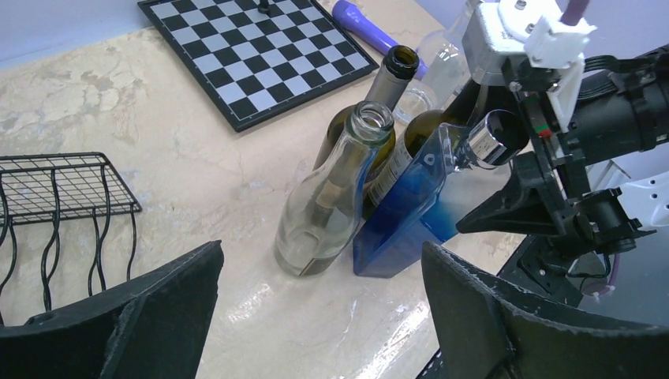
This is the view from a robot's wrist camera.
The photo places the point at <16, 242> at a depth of 15.5 inches.
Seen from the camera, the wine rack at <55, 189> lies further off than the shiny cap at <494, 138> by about 4.7 inches.
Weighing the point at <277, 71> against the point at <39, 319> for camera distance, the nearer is the point at <39, 319>.
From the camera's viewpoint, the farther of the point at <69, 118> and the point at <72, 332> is the point at <69, 118>.
